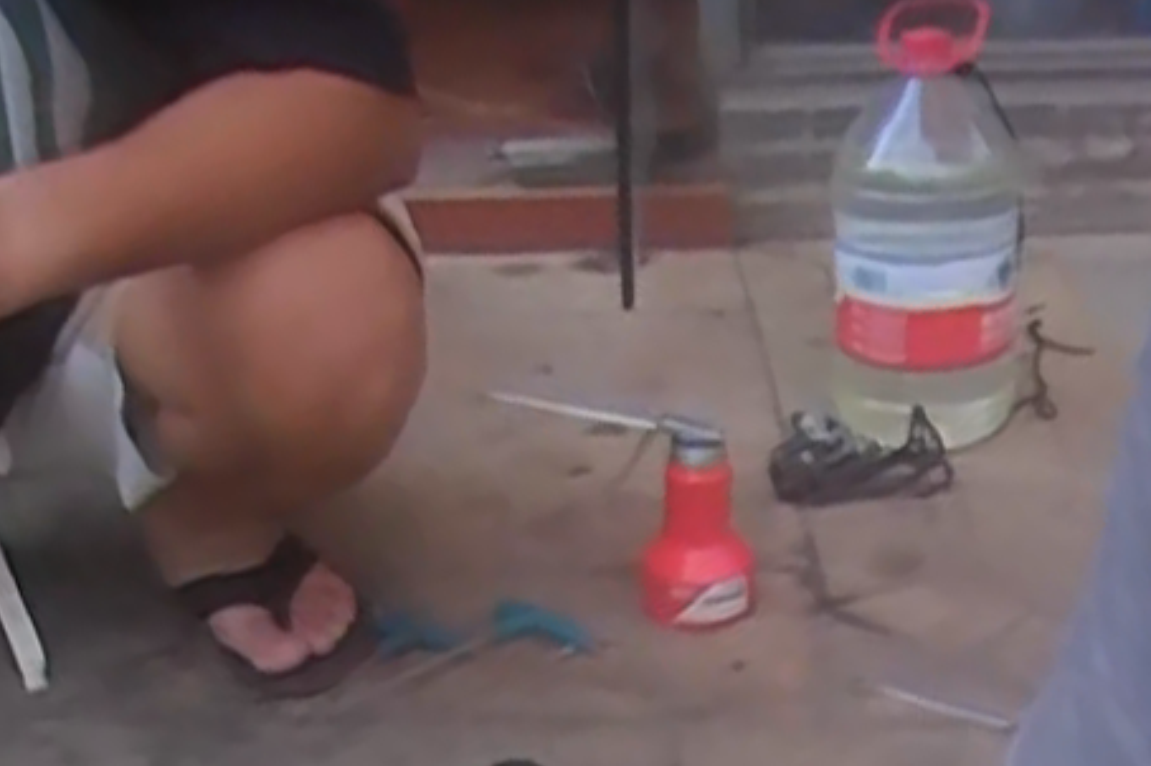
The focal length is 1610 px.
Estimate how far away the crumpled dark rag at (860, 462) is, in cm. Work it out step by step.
Endpoints: (769, 460), (947, 452)
Physical span ≈ 14.4 cm
Span in the image = sqrt((947 - 769)^2 + (460 - 452)^2) = 178 px
Distance from the camera = focal length * physical span / span in the image = 1610 * 14.4 / 178 = 130.2 cm
